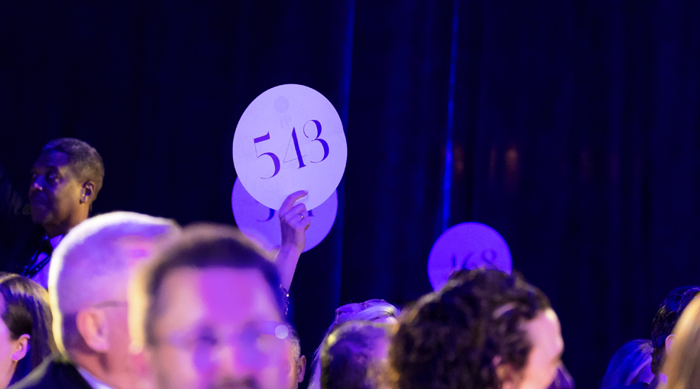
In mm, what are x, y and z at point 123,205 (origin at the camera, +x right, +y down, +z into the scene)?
(-1131, 55, 8743)

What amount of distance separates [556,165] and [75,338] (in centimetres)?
685

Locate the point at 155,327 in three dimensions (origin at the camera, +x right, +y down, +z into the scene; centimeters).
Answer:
(-23, 16, 207)

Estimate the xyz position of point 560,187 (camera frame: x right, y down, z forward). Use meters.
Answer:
(1.12, -0.04, 9.38)

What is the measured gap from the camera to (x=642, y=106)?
31.2ft

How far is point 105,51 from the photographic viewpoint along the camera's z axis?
343 inches

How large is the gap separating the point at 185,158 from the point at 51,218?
2030 millimetres

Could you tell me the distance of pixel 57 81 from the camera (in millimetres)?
8627

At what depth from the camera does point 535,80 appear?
9.40m

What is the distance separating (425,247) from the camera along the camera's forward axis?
29.7 ft

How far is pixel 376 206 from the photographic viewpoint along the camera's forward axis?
8979 mm

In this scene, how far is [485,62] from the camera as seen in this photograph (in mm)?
9306

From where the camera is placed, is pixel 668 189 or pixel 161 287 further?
pixel 668 189

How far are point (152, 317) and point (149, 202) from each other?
21.9 ft

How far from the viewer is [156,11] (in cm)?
879

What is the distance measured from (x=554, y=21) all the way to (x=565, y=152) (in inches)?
28.1

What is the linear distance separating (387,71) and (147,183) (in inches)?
54.9

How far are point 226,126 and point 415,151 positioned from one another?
3.41ft

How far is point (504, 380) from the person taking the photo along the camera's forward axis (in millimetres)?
2915

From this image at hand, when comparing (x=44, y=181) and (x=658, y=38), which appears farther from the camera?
(x=658, y=38)

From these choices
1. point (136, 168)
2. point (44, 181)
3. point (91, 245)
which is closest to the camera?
point (91, 245)

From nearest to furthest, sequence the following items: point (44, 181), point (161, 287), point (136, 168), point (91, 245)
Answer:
point (161, 287) < point (91, 245) < point (44, 181) < point (136, 168)

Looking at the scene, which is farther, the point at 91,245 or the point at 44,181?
the point at 44,181
